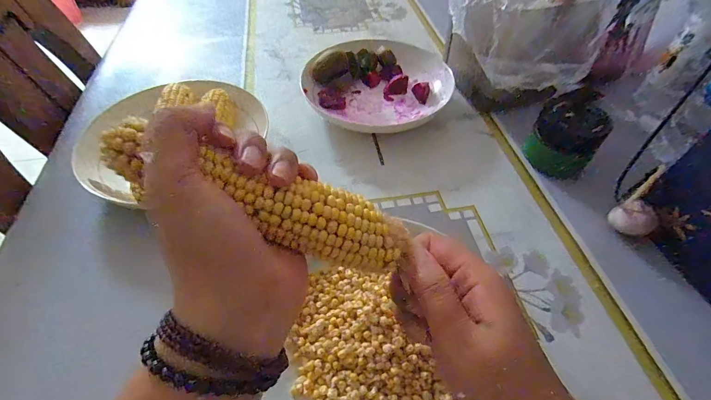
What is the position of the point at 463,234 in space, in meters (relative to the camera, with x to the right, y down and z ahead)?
(0.113, 0.036, 0.361)

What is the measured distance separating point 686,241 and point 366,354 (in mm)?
313

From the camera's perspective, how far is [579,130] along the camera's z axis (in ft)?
1.303

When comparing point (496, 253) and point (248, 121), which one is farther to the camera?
point (248, 121)

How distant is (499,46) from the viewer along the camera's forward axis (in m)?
0.399

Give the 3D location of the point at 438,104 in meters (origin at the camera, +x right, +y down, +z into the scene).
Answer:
(0.112, -0.129, 0.465)

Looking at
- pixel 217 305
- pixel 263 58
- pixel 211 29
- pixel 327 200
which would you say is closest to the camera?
pixel 217 305

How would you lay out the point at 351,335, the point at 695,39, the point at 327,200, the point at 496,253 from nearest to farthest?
the point at 327,200, the point at 351,335, the point at 496,253, the point at 695,39

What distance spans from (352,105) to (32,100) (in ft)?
1.387

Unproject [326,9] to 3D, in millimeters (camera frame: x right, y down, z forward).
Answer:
(-58, -380, 686)

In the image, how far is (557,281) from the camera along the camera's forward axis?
326 mm

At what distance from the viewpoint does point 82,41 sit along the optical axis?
0.588 metres

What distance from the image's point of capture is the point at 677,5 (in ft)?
1.528

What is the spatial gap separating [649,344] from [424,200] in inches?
9.13

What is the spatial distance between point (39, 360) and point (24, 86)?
1.167 feet

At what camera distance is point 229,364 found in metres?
0.153

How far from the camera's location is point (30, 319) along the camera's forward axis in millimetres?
319

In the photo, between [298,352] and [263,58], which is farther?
[263,58]

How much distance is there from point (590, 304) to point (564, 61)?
0.864 ft

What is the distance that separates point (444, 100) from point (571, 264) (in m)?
0.250

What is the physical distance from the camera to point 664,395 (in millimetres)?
268

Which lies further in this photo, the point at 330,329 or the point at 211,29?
the point at 211,29

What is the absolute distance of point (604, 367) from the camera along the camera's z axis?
281mm
